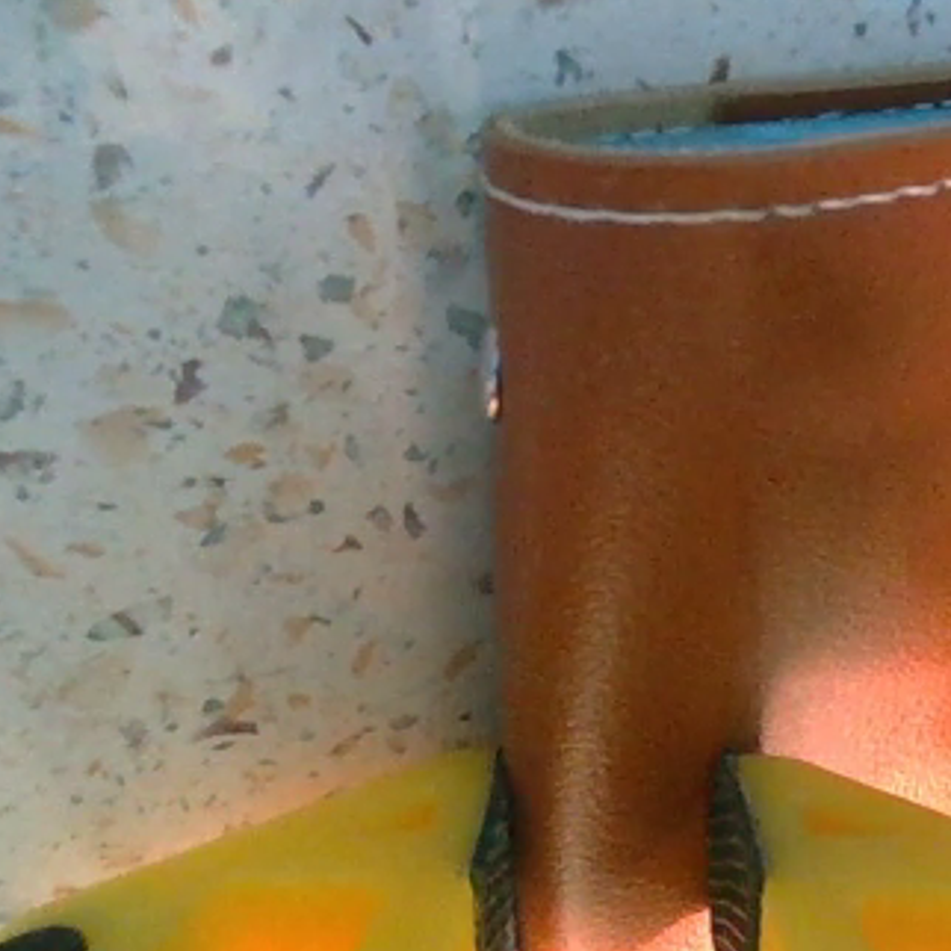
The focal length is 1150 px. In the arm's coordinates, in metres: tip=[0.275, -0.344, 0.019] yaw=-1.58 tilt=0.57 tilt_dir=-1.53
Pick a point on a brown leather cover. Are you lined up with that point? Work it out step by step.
Brown leather cover: at (881, 409)
Going straight down, the gripper lands at: (618, 813)
Gap right in the image: about 0.014 m
Gap up in the image: about 0.038 m
Image right, in the arm's axes = (cos(yaw), sin(yaw)) = (cos(-1.58), sin(-1.58)) = (-0.009, -1.000)
Image up, in the arm's axes = (-sin(yaw), cos(yaw)) = (1.000, -0.009)
Move = gap right * image right + gap up * image up = 0.014 * (-0.009, -1.000) + 0.038 * (1.000, -0.009) = (0.038, -0.014) m
Target = tip + move = (0.275, -0.344) + (0.038, -0.014) = (0.313, -0.358) m
Length of the move = sqrt(0.038^2 + (-0.014)^2) = 0.040 m
Lined up (within 0.02 m)? 0.040 >= 0.02, so no
